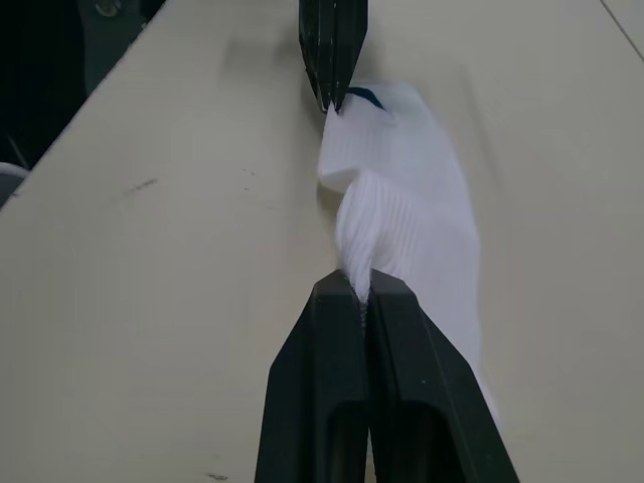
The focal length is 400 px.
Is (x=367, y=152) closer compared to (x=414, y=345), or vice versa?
(x=414, y=345)

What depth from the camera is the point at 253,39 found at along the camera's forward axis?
239mm

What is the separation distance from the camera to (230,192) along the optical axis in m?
0.17

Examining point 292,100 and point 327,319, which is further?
point 292,100

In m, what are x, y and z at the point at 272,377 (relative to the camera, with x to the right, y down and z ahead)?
(-0.008, 0.023, 0.066)

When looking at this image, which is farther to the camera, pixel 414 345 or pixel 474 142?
pixel 474 142

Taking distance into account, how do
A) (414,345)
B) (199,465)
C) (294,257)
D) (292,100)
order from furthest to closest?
1. (292,100)
2. (294,257)
3. (199,465)
4. (414,345)

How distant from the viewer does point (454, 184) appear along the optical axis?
0.597 feet

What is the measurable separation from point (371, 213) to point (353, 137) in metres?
0.08

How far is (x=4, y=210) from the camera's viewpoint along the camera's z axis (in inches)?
5.81

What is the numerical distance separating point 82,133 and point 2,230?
56mm

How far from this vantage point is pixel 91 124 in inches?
7.07

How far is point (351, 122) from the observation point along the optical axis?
0.19 m

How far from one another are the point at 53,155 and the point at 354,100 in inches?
5.45

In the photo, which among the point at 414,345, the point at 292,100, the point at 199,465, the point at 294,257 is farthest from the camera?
the point at 292,100

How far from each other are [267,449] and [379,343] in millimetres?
25

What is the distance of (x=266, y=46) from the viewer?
0.778 feet

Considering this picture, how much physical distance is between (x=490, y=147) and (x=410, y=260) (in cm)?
12.6

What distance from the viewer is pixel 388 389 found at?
0.06 metres

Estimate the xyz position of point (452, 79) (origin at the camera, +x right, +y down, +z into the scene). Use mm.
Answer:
(84, -103, 254)

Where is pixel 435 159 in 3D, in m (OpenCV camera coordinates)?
(0.054, -0.038, 0.189)

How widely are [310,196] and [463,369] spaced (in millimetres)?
122

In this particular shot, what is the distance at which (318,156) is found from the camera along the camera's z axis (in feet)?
0.63
